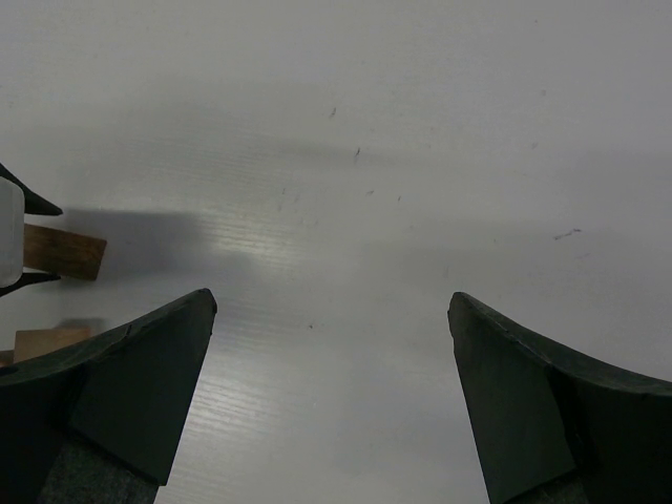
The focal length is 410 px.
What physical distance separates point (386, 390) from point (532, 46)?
260 millimetres

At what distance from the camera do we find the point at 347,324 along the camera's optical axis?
27.4cm

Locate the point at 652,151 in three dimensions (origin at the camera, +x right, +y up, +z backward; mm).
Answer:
(207, 66, -274)

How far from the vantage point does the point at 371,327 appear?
0.272 metres

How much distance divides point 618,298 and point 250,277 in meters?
0.242

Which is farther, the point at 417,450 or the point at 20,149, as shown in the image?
the point at 20,149

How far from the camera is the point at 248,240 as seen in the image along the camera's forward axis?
287 millimetres

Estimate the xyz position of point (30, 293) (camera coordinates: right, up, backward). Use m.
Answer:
(-0.226, -0.032, -0.294)

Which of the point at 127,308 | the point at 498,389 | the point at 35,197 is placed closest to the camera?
the point at 498,389

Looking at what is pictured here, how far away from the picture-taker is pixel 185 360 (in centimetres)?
12.6

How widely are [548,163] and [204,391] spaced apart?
27.9 centimetres

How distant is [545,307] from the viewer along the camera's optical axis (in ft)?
0.870

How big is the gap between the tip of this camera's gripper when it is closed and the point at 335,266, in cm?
13.1

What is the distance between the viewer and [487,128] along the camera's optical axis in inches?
11.23

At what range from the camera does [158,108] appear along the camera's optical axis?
30.7cm

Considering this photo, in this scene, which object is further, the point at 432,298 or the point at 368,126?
the point at 368,126

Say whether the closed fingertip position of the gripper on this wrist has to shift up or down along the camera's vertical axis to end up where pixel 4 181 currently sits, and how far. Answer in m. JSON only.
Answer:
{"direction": "up", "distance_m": 0.044}

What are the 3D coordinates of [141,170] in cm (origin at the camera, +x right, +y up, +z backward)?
(-14.9, 5.8, -30.1)

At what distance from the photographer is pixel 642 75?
0.925 feet

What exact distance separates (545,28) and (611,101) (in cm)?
7.0

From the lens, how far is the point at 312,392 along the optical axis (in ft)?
0.883

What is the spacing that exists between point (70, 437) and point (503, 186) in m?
0.269

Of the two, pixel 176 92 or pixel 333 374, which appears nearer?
pixel 333 374

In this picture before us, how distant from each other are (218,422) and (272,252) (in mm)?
118

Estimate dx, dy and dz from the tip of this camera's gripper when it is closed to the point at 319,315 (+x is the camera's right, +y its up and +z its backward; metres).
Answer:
(-0.011, -0.025, -0.127)

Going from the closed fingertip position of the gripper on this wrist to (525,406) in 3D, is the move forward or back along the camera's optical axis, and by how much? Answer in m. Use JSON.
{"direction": "back", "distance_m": 0.064}

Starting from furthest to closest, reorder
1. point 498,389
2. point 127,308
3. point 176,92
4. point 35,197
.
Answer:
1. point 176,92
2. point 127,308
3. point 35,197
4. point 498,389
